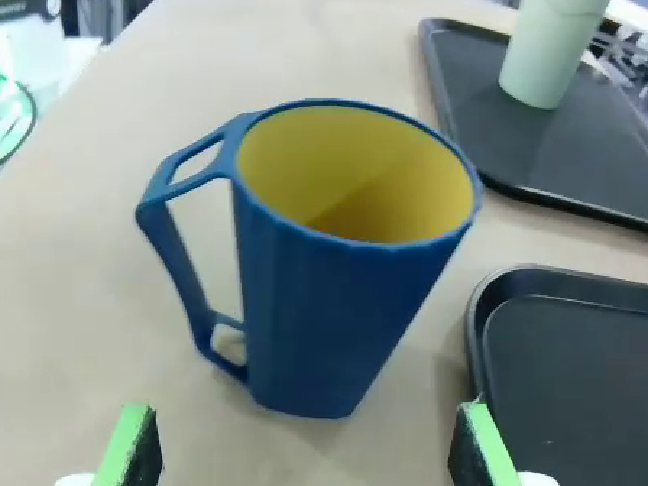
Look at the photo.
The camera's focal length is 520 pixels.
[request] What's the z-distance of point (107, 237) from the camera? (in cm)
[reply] 28.0 centimeters
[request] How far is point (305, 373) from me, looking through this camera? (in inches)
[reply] 7.3 inches
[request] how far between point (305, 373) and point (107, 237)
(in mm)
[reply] 159 millimeters
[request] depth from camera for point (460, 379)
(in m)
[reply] 0.247 meters
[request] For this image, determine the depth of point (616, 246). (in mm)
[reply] 351 millimeters
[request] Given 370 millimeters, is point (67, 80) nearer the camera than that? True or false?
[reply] false
